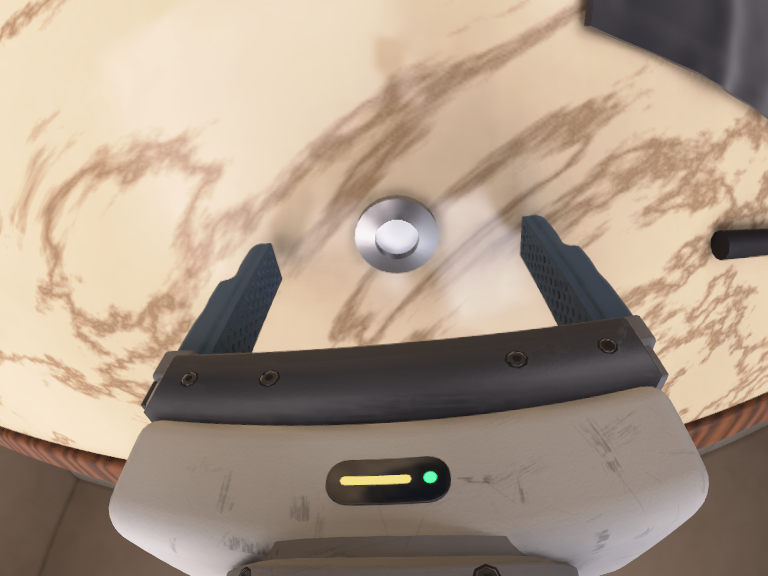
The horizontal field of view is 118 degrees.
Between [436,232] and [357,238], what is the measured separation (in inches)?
1.41

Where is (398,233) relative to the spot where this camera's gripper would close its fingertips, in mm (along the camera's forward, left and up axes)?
(8, -1, 7)

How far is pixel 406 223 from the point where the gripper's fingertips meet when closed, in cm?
1.3

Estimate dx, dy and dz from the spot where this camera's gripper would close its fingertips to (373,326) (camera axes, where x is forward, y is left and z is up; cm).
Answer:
(4.2, 1.2, -3.9)

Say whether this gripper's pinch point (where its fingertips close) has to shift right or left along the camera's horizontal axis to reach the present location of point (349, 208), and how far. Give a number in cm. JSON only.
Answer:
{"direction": "left", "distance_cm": 2.1}

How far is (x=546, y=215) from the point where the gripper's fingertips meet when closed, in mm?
74

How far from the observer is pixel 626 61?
0.120 metres

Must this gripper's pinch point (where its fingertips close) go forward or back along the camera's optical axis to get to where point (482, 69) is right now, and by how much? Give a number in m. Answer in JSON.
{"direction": "back", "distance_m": 0.033}

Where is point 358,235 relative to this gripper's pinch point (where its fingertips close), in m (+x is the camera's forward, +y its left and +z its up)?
(0.005, 0.017, 0.006)

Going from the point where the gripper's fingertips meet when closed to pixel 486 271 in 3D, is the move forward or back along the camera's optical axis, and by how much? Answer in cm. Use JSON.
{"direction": "forward", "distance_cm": 2.1}

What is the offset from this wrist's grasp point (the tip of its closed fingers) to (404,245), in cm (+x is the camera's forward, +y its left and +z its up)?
(1.1, -0.4, 0.2)

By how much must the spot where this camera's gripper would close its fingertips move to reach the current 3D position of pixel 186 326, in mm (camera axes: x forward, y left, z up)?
(46, 128, -42)

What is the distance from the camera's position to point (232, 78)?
13.1 cm

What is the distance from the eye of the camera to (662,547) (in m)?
1.537

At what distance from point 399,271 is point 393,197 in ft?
0.121

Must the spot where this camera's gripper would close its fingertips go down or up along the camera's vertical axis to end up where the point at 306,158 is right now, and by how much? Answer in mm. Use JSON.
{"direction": "up", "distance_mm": 38}

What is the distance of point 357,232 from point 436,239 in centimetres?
3.6

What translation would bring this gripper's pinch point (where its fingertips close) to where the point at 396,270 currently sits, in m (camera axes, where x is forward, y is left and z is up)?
(0.015, 0.000, -0.010)

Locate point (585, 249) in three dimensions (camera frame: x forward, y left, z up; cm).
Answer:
(17.5, -10.5, 2.0)

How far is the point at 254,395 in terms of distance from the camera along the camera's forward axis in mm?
70
